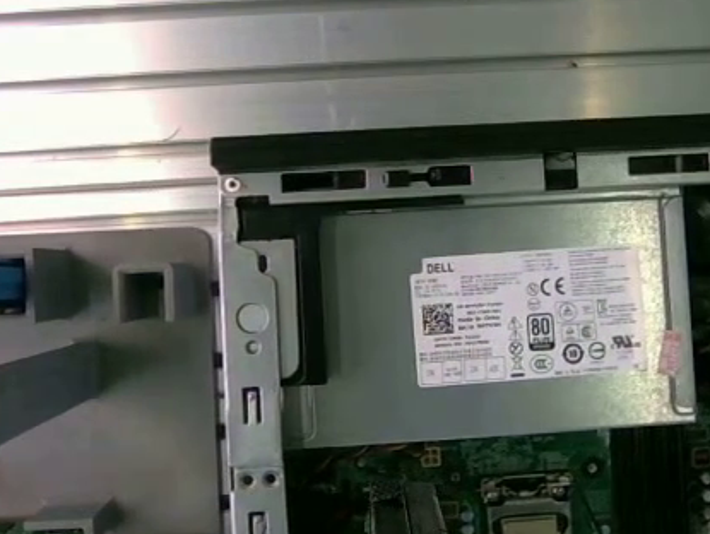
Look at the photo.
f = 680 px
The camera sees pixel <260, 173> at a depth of 21.4 cm.
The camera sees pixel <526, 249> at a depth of 22.4 cm.
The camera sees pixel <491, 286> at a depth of 22.4 cm.
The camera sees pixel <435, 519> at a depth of 14.3 cm.
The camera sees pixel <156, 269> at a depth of 33.8 cm.
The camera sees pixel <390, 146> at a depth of 21.2 cm.
